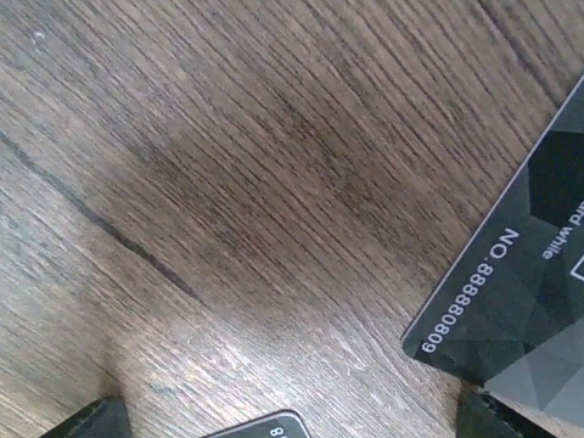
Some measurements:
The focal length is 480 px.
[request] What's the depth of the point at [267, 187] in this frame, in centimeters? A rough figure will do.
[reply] That's 8 centimeters.
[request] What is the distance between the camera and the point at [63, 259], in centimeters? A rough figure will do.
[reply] 8 centimeters.
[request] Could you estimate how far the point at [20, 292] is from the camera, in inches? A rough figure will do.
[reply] The depth is 3 inches.
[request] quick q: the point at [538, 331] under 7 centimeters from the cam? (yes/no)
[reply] No.
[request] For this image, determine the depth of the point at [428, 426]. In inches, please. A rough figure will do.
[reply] Close to 4 inches.
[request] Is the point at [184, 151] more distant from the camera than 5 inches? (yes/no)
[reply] No.
